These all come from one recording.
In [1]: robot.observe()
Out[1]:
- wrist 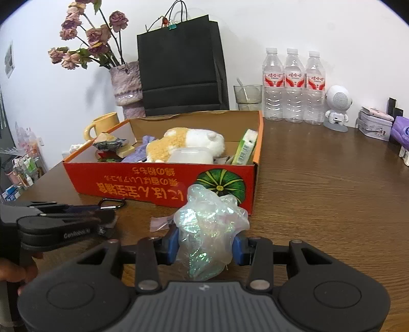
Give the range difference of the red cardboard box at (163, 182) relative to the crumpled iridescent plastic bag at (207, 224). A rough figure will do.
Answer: 10 cm.
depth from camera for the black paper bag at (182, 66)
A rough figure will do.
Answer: 46 cm.
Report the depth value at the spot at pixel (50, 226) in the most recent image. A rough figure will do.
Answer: 11 cm.
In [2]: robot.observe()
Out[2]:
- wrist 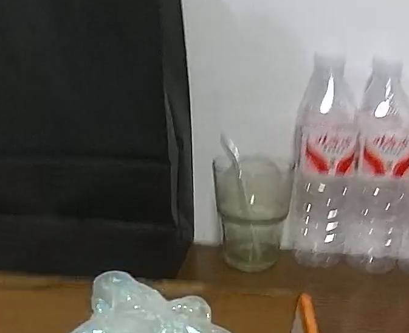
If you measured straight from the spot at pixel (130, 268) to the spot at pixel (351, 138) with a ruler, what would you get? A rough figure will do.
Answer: 26 cm.
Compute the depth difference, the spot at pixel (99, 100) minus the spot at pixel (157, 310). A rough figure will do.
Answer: 28 cm.
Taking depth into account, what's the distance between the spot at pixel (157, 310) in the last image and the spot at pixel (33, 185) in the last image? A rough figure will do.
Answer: 35 cm.
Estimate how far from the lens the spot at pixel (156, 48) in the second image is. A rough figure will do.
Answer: 38 cm.
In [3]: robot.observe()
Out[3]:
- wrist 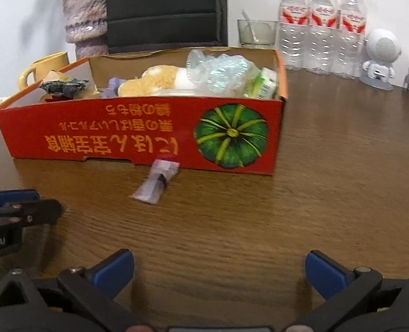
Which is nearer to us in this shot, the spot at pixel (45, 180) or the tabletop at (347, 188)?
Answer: The tabletop at (347, 188).
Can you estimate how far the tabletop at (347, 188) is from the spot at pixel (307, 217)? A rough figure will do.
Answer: 6 cm.
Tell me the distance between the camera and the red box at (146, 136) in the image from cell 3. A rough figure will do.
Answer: 23 cm.
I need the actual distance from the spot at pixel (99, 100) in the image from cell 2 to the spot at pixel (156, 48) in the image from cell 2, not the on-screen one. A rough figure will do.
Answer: 7 cm.
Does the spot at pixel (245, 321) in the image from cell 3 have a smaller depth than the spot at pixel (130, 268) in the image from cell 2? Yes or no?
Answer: Yes.
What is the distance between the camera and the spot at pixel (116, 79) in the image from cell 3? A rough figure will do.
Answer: 38 cm.
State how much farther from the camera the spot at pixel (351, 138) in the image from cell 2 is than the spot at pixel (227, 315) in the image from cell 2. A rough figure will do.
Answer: 15 cm.
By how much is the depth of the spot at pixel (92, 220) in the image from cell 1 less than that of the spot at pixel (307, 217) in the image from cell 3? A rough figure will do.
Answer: 3 cm.
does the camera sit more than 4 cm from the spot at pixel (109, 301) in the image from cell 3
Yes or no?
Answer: Yes.
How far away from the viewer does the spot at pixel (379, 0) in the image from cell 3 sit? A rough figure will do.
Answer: 44 cm.
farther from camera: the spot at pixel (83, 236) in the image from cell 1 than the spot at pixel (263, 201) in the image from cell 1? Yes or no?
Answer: No.
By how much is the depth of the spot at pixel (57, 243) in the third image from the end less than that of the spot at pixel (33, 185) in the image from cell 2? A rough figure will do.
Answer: 33 cm.
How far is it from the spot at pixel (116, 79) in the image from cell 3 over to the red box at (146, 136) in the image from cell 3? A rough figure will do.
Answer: 20 cm.
